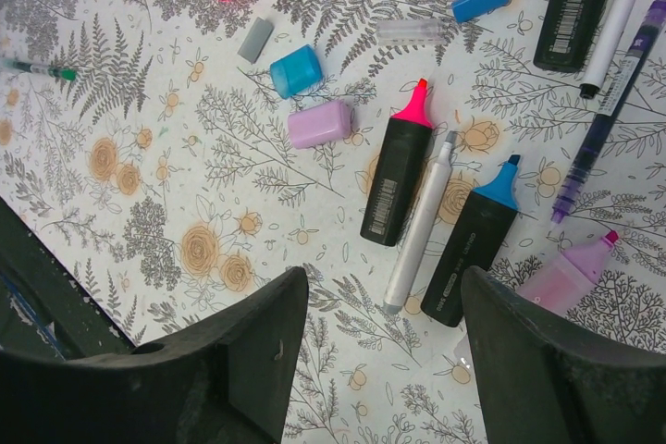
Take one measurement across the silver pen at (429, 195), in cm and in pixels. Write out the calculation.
Actual span ≈ 11.2 cm
Endpoints: (390, 313), (452, 131)
Span in the image = √((452 - 390)² + (313 - 131)²) = 192 px
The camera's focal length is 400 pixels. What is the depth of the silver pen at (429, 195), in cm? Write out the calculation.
Depth = focal length × actual span / span in the image = 400 × 11.2 / 192 = 23.3 cm
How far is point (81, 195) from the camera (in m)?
0.37
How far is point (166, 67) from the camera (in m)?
0.33
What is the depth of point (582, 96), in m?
0.21
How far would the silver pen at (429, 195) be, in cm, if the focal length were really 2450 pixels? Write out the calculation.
Depth = focal length × actual span / span in the image = 2450 × 11.2 / 192 = 142.9 cm
